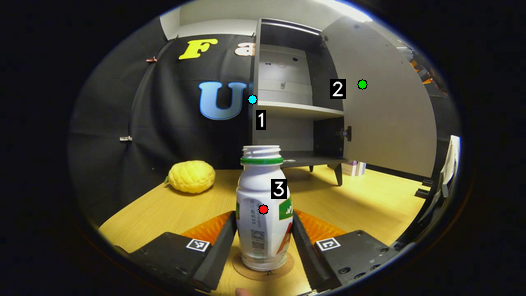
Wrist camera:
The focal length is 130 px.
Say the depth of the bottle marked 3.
9.3 cm
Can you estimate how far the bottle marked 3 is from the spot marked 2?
49.6 cm
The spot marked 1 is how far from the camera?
35.3 cm
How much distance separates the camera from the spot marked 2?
29.2 cm
